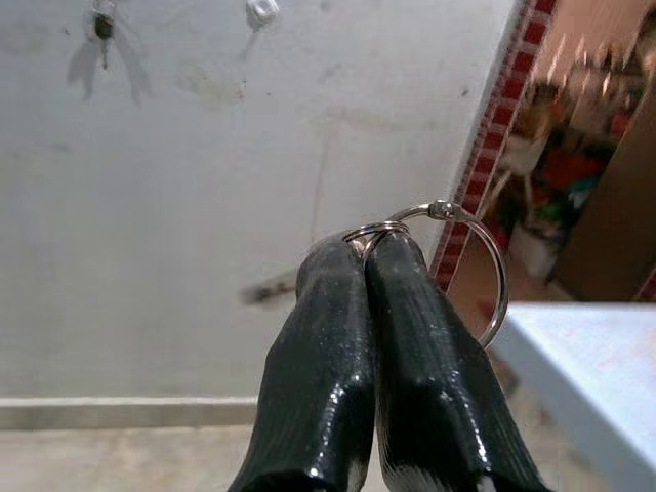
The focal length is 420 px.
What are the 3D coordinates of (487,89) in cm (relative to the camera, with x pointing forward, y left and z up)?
(83.3, -32.2, 30.9)

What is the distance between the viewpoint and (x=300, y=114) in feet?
2.657

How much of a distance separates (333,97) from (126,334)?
671mm

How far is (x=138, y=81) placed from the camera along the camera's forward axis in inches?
28.77

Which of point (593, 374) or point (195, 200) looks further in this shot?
point (195, 200)

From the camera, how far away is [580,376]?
1.164 feet

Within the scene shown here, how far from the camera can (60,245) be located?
825mm

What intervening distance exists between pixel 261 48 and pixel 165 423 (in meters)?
0.890

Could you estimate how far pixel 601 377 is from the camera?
36.0 centimetres

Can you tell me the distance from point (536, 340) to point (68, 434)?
3.419ft

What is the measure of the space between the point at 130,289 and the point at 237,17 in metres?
0.575

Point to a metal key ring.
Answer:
(474,269)

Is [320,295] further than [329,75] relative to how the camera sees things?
No

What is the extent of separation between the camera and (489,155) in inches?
34.41

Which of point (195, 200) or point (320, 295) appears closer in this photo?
point (320, 295)

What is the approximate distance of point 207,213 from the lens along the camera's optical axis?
2.785 feet

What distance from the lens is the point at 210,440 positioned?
39.97 inches

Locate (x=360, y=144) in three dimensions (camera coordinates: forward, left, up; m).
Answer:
(0.849, -0.067, 0.202)
